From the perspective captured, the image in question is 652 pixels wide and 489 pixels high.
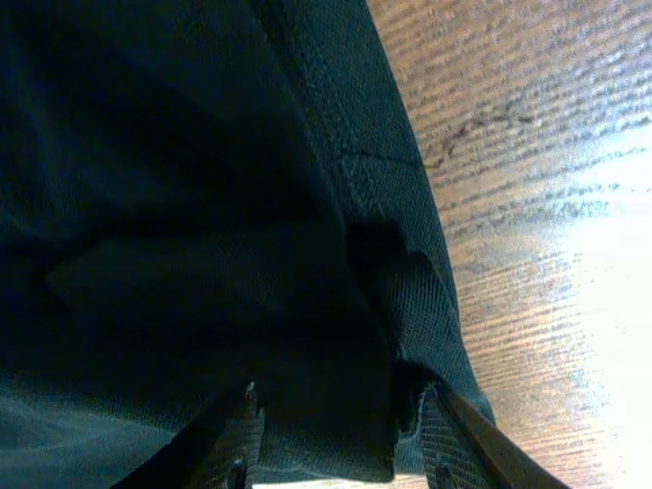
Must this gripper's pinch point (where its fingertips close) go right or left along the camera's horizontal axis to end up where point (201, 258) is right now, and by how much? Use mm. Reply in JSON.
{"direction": "left", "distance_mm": 37}

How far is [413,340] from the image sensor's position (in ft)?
0.402

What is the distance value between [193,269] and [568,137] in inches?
4.05

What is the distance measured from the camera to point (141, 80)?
0.114m

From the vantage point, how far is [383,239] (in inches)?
4.70

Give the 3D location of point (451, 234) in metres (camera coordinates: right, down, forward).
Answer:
(0.034, -0.003, 0.119)

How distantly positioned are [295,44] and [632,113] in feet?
0.257

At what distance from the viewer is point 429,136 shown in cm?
10.9

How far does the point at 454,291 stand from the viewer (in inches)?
4.90

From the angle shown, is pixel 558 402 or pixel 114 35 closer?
pixel 114 35

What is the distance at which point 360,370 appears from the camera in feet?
0.385

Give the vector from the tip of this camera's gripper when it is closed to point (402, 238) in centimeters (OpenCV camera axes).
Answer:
(1.8, -3.6, 2.4)

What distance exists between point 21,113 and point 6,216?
3.4 centimetres

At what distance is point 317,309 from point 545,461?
0.099m

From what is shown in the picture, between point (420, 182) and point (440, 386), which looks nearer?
point (440, 386)

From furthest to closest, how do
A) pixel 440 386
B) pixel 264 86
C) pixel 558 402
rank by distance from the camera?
pixel 558 402
pixel 264 86
pixel 440 386

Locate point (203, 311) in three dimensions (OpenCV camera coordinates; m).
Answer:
(-0.036, 0.020, 0.130)

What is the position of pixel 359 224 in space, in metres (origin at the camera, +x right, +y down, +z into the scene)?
(0.009, -0.005, 0.119)

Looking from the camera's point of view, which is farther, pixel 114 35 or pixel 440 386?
pixel 114 35

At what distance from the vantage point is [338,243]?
0.390 feet

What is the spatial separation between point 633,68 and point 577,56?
1.2cm

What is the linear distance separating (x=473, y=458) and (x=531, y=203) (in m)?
0.070

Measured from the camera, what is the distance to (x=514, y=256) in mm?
118

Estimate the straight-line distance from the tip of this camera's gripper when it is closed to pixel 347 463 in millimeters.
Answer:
24

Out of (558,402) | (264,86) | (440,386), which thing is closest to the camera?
(440,386)

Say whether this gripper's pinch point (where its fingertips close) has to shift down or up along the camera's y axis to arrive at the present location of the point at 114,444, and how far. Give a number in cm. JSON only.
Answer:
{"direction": "down", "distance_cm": 4.8}

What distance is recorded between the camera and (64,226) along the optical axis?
134mm
